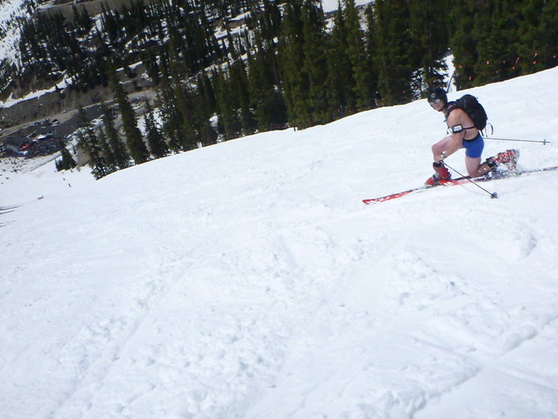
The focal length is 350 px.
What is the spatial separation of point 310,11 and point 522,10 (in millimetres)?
23435

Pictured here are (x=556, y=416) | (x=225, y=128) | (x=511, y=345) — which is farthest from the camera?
(x=225, y=128)

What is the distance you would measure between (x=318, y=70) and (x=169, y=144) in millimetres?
37033

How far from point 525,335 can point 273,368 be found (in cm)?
247

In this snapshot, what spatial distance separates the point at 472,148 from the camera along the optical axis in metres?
6.73

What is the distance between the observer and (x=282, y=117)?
2384 inches

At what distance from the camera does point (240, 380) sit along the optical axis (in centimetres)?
380

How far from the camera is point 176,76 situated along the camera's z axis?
6575 cm

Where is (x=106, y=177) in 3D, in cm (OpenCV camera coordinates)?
(-1349, -253, 2661)

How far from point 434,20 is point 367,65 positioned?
930cm

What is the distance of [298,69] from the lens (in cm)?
4500

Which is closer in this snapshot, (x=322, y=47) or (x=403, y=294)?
(x=403, y=294)

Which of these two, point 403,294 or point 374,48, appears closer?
point 403,294

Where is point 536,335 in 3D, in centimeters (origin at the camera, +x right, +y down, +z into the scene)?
(232, 114, 324)

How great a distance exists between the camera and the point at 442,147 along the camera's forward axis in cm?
699

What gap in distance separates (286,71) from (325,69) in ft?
23.3

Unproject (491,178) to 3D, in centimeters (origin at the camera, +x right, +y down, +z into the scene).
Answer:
(394, -57, 662)

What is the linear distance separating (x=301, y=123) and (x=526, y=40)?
2490cm

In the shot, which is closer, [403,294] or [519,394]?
[519,394]

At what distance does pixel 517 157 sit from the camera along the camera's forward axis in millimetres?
6595

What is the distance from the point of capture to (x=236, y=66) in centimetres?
7013

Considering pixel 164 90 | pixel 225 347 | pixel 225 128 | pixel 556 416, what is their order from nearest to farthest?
pixel 556 416, pixel 225 347, pixel 225 128, pixel 164 90

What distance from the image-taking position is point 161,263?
7.54 metres
